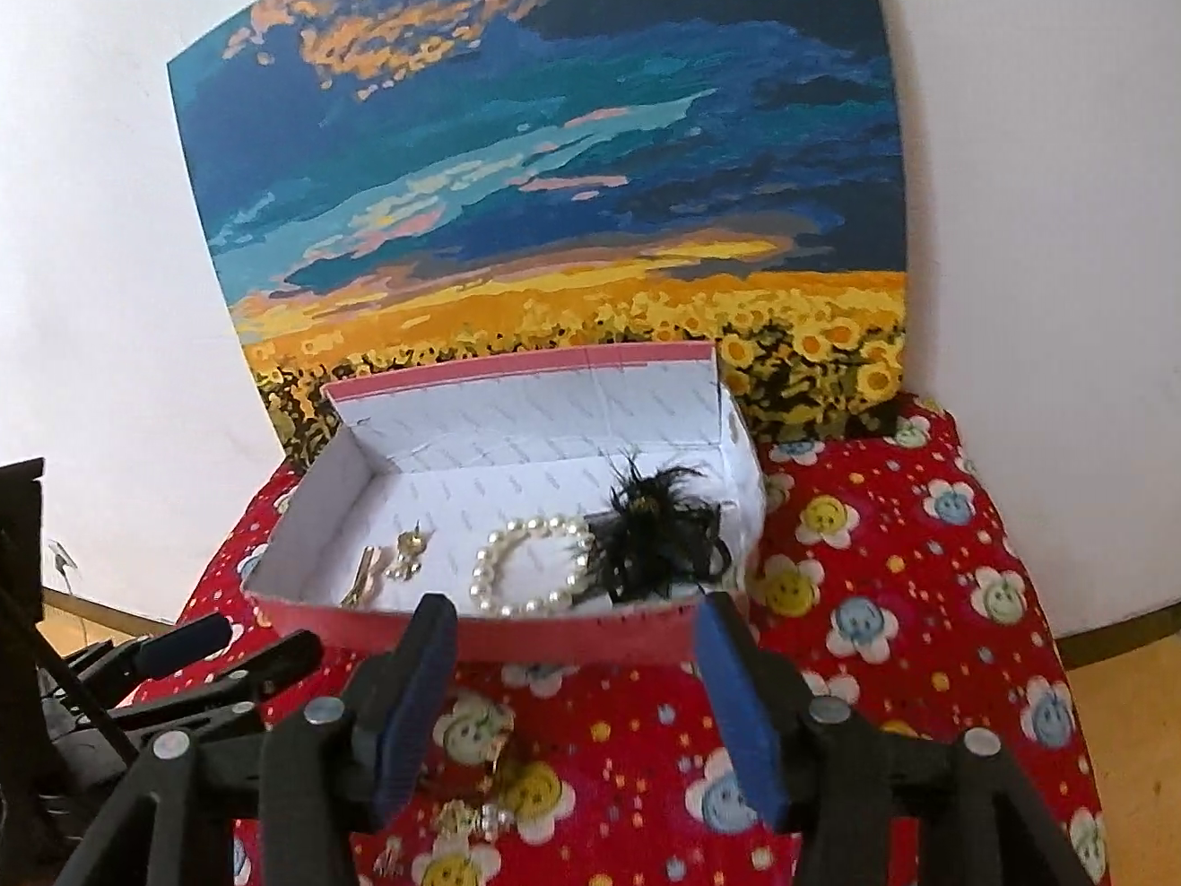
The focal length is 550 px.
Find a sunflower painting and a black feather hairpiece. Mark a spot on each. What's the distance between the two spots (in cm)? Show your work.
Sunflower painting: at (594, 108), depth ~ 26.4 cm
Black feather hairpiece: at (658, 537), depth ~ 26.8 cm
Difference across the image ~ 23.9 cm
Depth difference = 26.8 - 26.4 = 0.4 cm
Total distance = sqrt(difference across the image**2 + depth difference**2) = sqrt(23.9**2 + 0.4**2) = 23.9 cm
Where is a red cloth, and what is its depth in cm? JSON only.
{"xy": [892, 586], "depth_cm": 25.1}
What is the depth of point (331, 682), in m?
0.274
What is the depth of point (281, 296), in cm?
35.9
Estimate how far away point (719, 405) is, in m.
0.337
